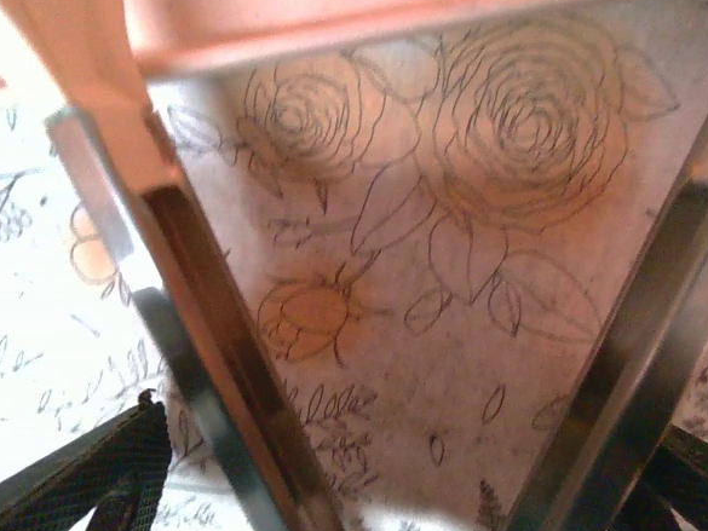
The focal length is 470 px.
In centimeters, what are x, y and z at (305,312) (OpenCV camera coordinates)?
(-1.0, 1.0, 9.5)

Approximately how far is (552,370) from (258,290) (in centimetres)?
6.1

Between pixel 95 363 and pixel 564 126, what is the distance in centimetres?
10.6

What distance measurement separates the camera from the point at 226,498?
102 millimetres

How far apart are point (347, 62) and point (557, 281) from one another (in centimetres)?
5.8

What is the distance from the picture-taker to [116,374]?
10.0 centimetres

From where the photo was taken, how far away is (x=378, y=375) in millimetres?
96

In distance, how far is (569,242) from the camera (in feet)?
0.296

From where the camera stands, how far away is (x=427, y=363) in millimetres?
95

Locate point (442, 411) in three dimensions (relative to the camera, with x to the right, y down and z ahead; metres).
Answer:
(0.018, 0.030, 0.096)

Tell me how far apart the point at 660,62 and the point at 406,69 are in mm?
47

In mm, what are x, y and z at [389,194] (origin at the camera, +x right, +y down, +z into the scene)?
(7, -14, 91)

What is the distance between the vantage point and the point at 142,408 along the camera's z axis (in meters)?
0.089

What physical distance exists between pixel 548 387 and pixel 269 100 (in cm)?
7.9

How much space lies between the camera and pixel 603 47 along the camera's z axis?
8.5cm

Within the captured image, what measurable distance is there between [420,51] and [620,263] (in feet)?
0.183

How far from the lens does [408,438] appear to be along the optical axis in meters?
0.098

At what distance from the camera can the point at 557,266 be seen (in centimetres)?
9.1
